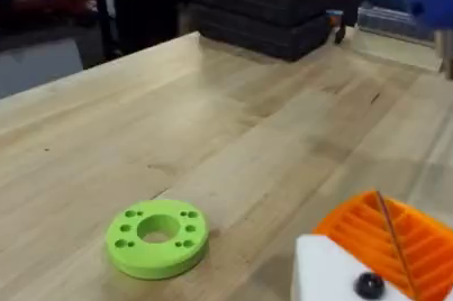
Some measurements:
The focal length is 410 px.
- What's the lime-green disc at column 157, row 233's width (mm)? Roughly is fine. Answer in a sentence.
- It measures about 86 millimeters.
